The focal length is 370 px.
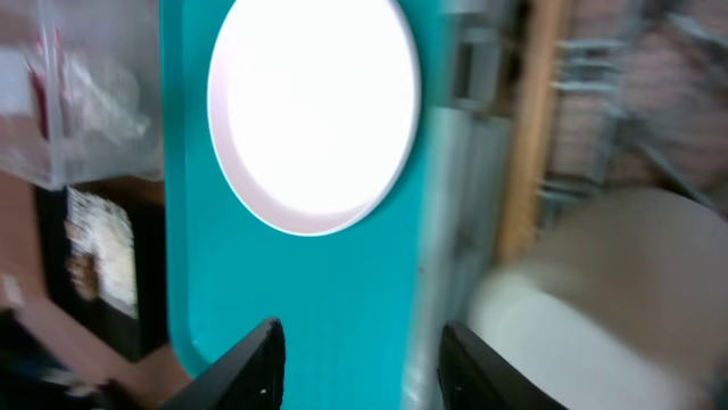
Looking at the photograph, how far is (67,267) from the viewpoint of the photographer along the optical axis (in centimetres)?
52.7

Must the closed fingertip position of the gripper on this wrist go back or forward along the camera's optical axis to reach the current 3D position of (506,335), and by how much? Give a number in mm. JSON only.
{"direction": "forward", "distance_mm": 20}

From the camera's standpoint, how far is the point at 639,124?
0.168 meters

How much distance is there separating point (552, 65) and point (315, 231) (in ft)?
0.566

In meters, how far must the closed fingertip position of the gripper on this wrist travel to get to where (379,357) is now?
0.197

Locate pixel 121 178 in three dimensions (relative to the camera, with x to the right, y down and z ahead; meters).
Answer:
(-0.286, -0.030, 0.437)

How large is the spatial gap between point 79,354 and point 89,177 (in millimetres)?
453

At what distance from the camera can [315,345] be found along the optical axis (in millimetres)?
308

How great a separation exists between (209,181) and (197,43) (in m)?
0.128

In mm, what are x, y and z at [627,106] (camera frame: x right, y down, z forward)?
(123, -45, 168)

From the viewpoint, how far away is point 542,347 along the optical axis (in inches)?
4.26

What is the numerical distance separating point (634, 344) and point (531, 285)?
27 mm

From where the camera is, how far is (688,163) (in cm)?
16.3

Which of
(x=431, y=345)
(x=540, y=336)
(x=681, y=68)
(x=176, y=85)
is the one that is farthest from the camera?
(x=176, y=85)

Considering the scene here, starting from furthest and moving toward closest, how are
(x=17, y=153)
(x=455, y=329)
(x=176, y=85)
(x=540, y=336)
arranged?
(x=17, y=153) → (x=176, y=85) → (x=540, y=336) → (x=455, y=329)

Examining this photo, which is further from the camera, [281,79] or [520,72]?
[281,79]

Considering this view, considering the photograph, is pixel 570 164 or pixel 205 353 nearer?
pixel 570 164

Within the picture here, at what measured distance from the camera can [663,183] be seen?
168 mm

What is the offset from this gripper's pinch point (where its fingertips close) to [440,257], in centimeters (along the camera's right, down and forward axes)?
(2.8, -1.6, 3.5)

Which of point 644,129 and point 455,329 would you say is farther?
point 644,129

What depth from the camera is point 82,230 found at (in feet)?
1.703

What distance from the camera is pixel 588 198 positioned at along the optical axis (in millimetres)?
178

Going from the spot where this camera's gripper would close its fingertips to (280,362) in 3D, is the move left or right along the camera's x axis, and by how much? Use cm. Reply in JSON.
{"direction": "left", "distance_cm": 2.0}

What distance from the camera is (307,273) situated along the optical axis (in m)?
0.302

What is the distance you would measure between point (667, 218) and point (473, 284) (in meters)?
0.076

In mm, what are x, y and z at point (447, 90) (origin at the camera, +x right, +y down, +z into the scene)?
(28, -37, 120)

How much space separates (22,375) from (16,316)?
0.161 m
